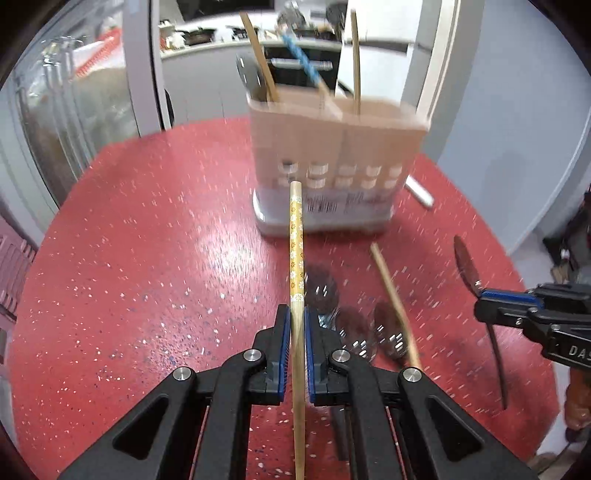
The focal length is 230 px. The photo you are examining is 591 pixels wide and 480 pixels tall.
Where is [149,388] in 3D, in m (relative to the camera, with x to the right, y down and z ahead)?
(-0.120, 0.110, 0.130)

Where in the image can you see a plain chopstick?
[392, 288]

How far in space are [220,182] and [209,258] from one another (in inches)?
5.10

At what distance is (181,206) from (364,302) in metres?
0.24

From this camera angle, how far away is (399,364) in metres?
0.16

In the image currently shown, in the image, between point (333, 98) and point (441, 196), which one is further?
point (441, 196)

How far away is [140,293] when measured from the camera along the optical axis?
0.18 metres

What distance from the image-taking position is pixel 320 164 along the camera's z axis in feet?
0.62

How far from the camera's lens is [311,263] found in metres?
0.22

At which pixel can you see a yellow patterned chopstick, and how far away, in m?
(296, 236), 0.141 m

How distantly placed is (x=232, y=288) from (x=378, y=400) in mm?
165

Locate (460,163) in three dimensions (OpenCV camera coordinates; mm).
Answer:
(443, -245, 474)

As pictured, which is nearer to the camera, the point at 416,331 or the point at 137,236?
the point at 416,331

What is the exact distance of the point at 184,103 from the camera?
4.915 ft

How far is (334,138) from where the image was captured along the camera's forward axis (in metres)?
0.17

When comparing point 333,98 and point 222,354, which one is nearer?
point 222,354

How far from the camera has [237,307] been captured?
0.18 metres

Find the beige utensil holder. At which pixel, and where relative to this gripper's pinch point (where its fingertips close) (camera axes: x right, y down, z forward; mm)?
(332, 147), offset (29, -122, 44)

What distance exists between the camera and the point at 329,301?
194mm

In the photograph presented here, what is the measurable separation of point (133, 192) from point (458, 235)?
0.49 meters
